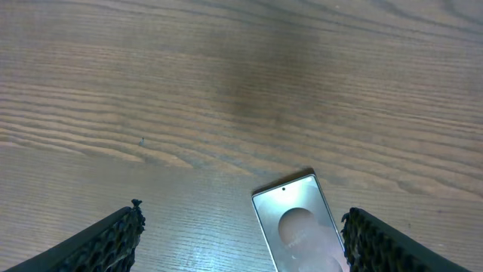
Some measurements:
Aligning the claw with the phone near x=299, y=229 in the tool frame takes 6cm to the right and 14cm down.
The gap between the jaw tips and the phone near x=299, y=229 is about 20cm.
